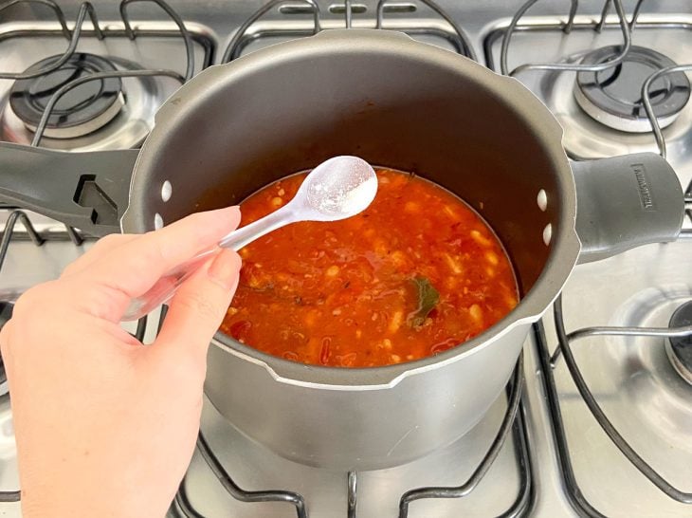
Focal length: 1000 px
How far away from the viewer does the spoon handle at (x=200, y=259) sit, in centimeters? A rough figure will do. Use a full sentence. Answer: The spoon handle at (x=200, y=259) sits 41 cm from the camera.
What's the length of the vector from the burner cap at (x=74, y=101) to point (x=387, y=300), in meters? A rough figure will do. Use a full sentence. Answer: The distance from the burner cap at (x=74, y=101) to point (x=387, y=300) is 0.22 m.
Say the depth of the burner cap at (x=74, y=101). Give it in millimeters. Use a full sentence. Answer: The z-distance from the camera to the burner cap at (x=74, y=101) is 581 mm.
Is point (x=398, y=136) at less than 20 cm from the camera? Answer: nope
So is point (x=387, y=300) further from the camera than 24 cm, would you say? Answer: yep
